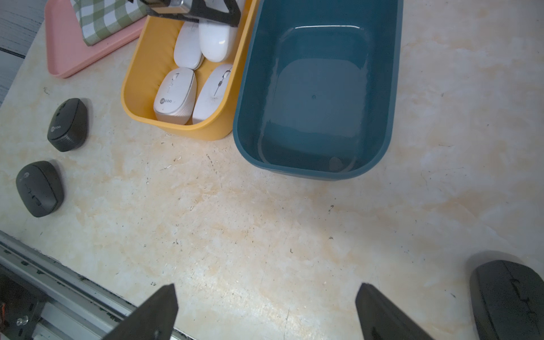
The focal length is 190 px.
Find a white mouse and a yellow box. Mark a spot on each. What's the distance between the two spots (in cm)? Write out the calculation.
White mouse: pixel (176, 95), depth ≈ 27.7 cm
Yellow box: pixel (152, 63), depth ≈ 28.2 cm
Gap across the image ≈ 6.0 cm
Depth gap = 28.2 - 27.7 = 0.5 cm
Straight-line distance = sqrt(gap across the image^2 + depth gap^2) = sqrt(6.0^2 + 0.5^2) = 6.0 cm
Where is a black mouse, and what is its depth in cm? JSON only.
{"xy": [44, 184], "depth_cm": 30.7}
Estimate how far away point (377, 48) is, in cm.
24.6
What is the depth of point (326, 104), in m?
0.26
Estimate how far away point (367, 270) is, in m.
0.22
